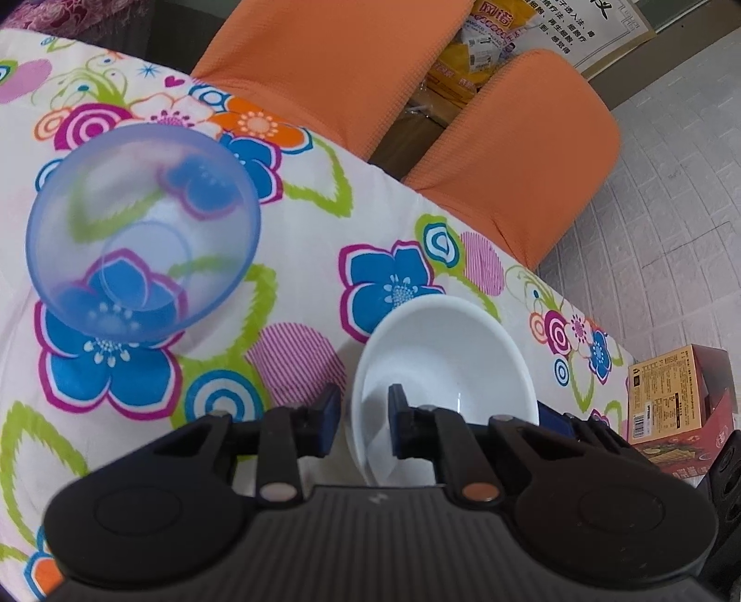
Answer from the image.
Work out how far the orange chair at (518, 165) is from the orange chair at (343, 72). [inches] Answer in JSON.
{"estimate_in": 15.1}

